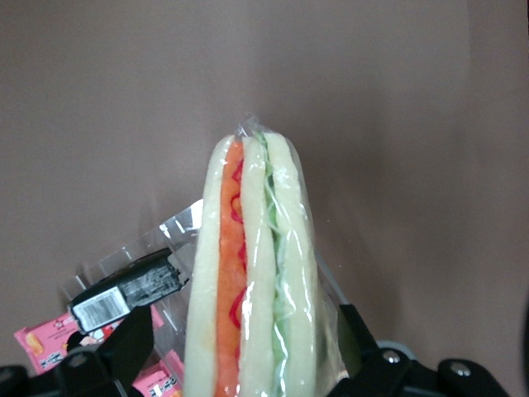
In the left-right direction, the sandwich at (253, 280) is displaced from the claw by 4 mm to the right.
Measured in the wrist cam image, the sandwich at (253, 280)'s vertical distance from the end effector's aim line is 21 mm up.
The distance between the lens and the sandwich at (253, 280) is 135 mm.
